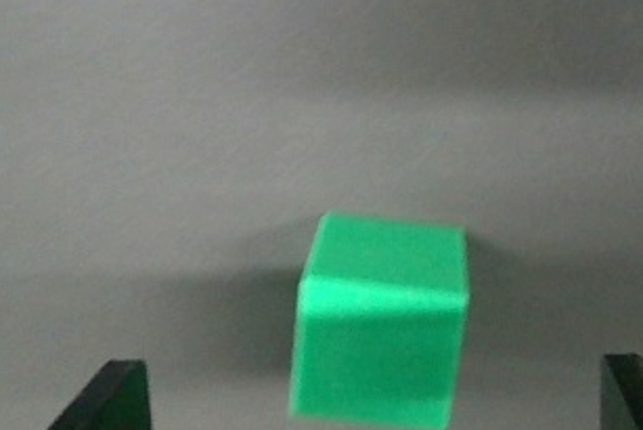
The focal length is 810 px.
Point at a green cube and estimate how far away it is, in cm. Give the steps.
Pixel: (380, 321)
Opposite edges: (366, 423), (392, 222)
Size in pixels = sqrt((392 - 366)^2 + (423 - 222)^2) = 203 px
Real size: about 4.5 cm
Distance = focal length * real size / size in pixels = 810 * 4.5 / 203 = 18.0 cm
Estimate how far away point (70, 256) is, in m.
0.20
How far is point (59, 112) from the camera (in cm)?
19.2
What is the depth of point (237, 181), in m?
0.20
